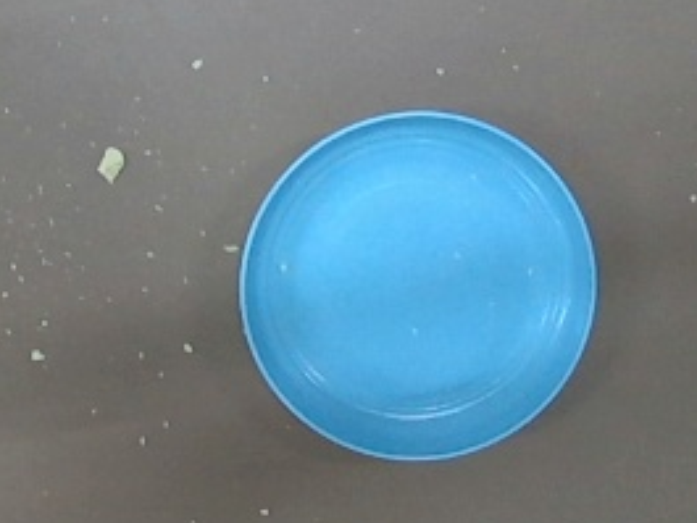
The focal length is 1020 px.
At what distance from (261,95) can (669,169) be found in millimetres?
237

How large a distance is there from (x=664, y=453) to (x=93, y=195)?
0.369 meters

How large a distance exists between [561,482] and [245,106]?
11.45 inches

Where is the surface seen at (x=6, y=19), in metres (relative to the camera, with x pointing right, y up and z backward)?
(-0.194, 0.137, -0.558)

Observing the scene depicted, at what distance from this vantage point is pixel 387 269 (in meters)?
0.591

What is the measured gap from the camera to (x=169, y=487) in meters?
0.614

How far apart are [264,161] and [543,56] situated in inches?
6.64

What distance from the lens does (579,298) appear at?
586mm

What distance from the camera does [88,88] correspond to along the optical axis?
568mm

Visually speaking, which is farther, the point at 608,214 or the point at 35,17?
the point at 608,214

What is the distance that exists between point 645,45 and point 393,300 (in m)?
0.203

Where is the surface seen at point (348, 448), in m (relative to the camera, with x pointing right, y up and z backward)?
(-0.001, -0.110, -0.615)

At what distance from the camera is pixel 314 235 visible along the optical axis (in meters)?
0.584

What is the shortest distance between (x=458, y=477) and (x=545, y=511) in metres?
0.056

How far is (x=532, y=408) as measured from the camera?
59.4 cm

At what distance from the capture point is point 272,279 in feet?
1.915

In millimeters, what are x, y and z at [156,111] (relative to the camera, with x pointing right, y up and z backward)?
(-110, 86, -573)

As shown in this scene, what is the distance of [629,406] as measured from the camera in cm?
61.9

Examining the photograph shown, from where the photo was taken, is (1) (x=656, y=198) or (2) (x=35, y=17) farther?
(1) (x=656, y=198)

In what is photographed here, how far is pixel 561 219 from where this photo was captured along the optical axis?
579 millimetres
